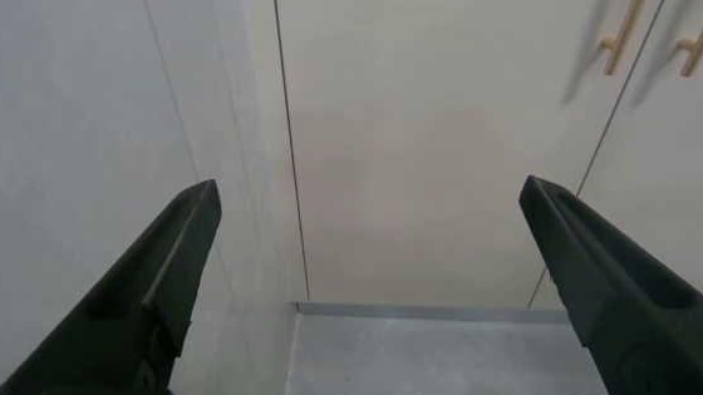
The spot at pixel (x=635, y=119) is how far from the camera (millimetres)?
The camera is 502 millimetres from the spot at pixel (x=635, y=119).
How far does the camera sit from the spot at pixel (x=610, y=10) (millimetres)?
I'd estimate 426 millimetres.
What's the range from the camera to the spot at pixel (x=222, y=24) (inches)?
13.6 inches or so.
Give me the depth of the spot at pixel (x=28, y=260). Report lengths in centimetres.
Roughly 14.8 centimetres from the viewpoint.
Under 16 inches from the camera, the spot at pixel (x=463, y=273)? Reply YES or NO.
NO
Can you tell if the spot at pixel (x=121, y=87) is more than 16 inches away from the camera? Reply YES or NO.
NO
